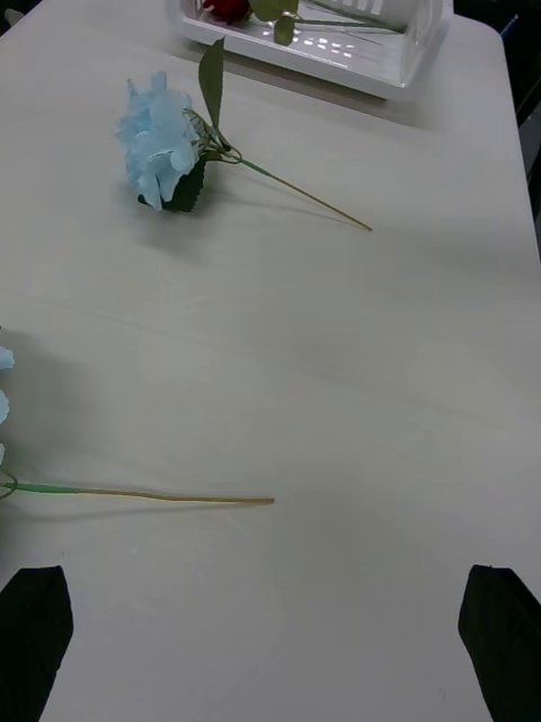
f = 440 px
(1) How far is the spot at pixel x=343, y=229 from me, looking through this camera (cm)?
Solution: Maybe 49.6 centimetres.
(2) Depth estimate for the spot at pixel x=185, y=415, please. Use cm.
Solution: Approximately 35.6 centimetres.
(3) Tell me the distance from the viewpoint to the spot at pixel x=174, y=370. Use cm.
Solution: About 37.4 centimetres.
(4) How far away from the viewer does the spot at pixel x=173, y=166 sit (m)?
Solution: 0.401 metres, roughly.
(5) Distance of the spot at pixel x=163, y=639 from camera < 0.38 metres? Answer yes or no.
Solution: Yes
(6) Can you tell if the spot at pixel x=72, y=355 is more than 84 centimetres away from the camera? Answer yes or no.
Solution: No
